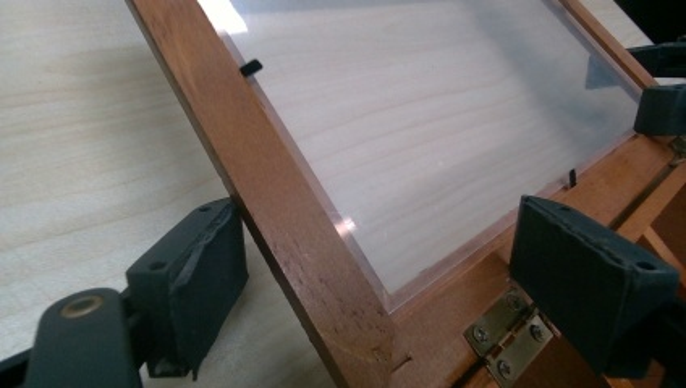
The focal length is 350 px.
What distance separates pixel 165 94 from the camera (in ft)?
0.455

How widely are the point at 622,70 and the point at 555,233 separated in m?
0.215

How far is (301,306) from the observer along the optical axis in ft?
0.246

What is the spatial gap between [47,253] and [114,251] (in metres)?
0.017

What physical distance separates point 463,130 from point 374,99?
0.058 meters

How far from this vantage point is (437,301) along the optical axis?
3.38 inches

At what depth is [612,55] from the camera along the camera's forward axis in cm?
22.6

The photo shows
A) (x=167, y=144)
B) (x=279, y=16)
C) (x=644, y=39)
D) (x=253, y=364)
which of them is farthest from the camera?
(x=644, y=39)

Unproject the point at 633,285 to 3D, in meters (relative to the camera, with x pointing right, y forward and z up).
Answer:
(0.051, 0.060, -0.016)

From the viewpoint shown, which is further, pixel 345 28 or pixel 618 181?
pixel 345 28

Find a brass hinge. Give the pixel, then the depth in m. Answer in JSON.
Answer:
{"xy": [500, 343], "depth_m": 0.083}

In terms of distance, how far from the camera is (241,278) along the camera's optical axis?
0.088m

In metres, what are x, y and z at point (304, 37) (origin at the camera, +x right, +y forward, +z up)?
(-0.019, 0.184, 0.082)

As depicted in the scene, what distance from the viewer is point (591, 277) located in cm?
6.9

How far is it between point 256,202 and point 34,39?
0.392 feet

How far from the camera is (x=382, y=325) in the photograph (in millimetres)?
77

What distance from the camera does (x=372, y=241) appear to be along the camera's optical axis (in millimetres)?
146

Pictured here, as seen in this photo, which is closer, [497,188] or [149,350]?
[149,350]
